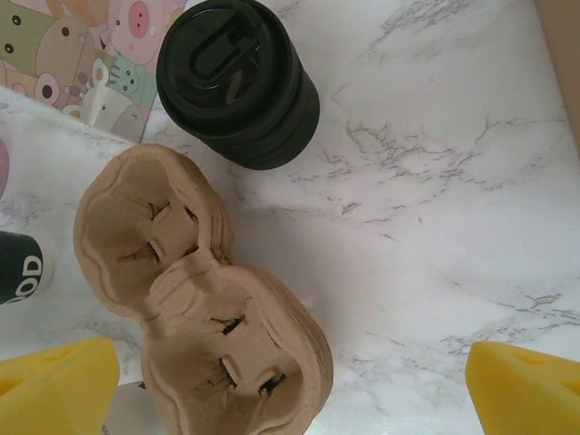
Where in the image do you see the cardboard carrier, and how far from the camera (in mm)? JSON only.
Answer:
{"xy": [200, 299], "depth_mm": 216}

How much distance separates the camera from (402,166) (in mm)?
248

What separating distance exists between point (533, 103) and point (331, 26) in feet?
0.509

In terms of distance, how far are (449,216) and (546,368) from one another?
17.1 cm

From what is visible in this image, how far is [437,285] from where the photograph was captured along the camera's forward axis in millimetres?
231

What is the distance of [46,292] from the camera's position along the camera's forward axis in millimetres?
354

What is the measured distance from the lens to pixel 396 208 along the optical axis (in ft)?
0.806

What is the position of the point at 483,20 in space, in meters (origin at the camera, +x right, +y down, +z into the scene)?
(0.132, -0.136, 0.240)

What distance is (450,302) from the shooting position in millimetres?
227

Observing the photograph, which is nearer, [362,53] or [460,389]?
[460,389]

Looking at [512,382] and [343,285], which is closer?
[512,382]

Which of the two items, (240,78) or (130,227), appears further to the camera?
(130,227)

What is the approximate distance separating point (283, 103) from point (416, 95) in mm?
102

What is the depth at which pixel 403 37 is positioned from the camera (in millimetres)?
258

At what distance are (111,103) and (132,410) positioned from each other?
23.2 cm

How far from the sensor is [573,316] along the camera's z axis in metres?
0.205

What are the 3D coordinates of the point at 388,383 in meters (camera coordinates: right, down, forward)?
(0.065, 0.108, 0.235)

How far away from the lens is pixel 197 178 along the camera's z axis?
232 mm

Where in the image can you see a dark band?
(18, 267)
